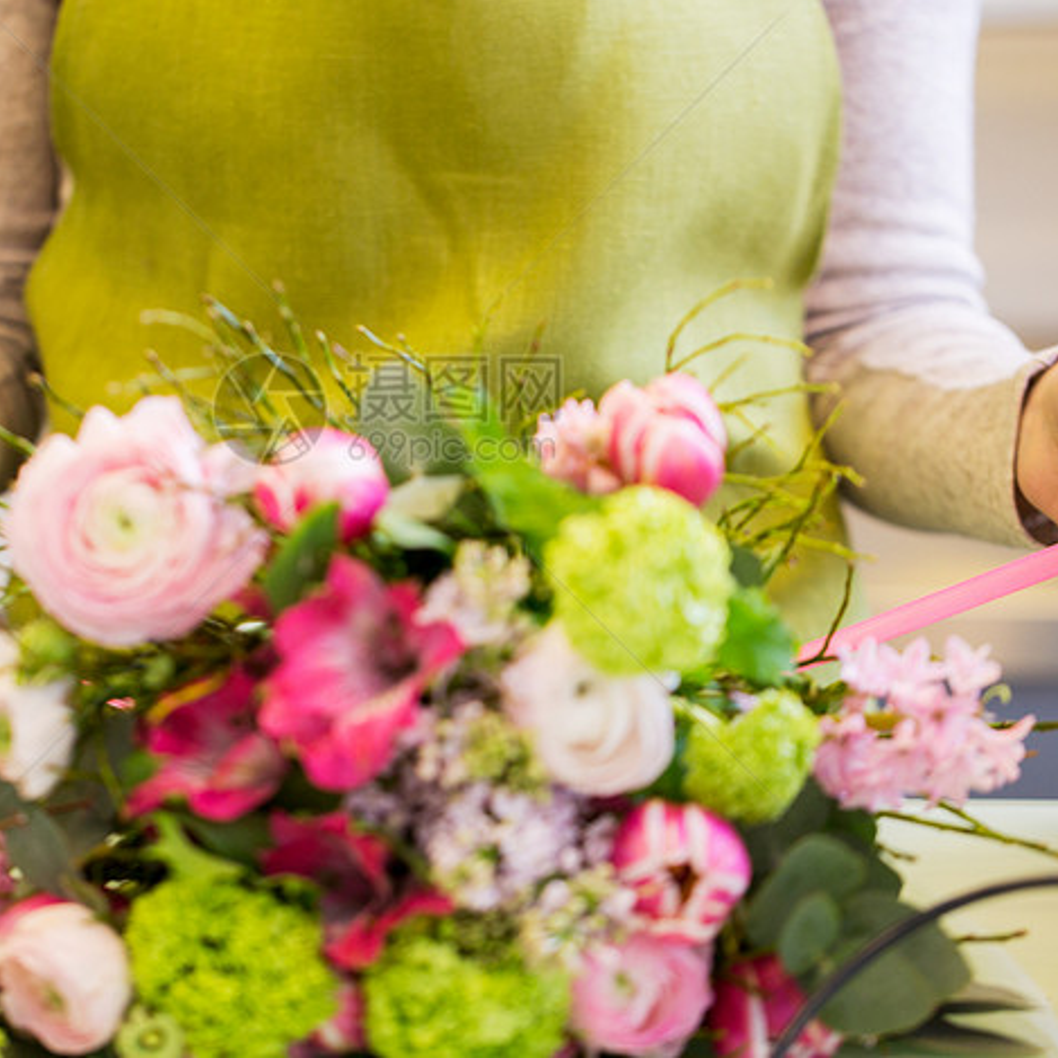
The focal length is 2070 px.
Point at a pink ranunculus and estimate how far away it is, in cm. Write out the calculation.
Position in the image: (134, 526)
Endpoints: (5, 538), (251, 515)
Size in the image = √((251 - 5)² + (538 - 515)²) = 247 px
Real size ≈ 6.9 cm
Distance from the camera = focal length · real size / size in the image = 2070 · 6.9 / 247 = 57.8 cm
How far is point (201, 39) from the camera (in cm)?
105.9
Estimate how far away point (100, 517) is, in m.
0.58
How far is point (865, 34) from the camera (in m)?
1.15
